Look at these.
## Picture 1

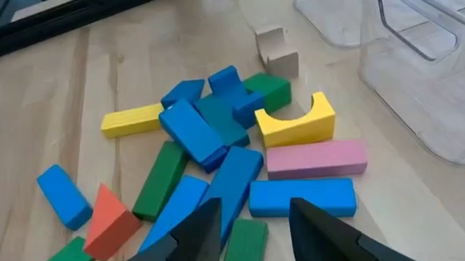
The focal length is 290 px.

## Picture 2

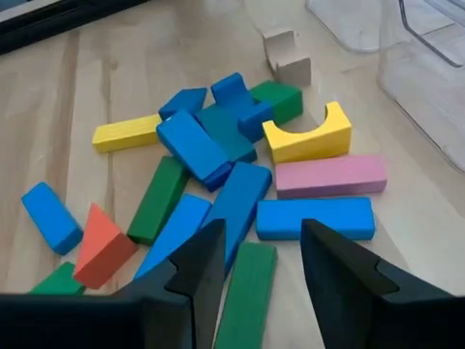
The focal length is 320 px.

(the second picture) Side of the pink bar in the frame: right.
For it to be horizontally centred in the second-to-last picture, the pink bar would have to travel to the left.
